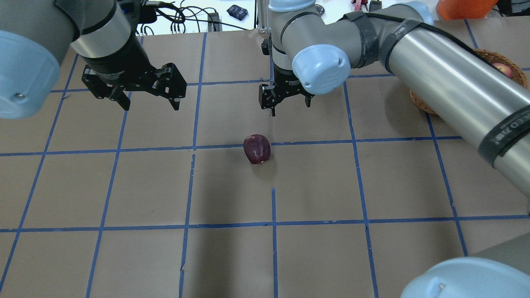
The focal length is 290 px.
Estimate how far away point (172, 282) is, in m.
0.74
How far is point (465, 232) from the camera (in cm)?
75.2
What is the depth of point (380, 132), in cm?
87.6
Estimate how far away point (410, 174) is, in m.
0.82
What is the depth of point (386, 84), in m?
0.95
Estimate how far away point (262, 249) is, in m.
0.76
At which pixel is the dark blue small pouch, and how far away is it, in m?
(237, 12), 1.209 m
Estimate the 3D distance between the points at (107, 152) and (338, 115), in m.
0.73
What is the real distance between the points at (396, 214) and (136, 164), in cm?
76.1
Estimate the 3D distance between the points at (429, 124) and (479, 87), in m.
0.63
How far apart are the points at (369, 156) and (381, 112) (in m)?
0.16
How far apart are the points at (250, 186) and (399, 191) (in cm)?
41.7
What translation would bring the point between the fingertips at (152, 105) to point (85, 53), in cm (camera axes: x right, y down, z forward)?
-1.1, -3.6, -18.1
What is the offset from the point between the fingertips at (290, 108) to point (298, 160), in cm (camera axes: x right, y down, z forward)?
3.5, 13.8, 12.5
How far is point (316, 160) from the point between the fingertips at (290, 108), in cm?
20.4
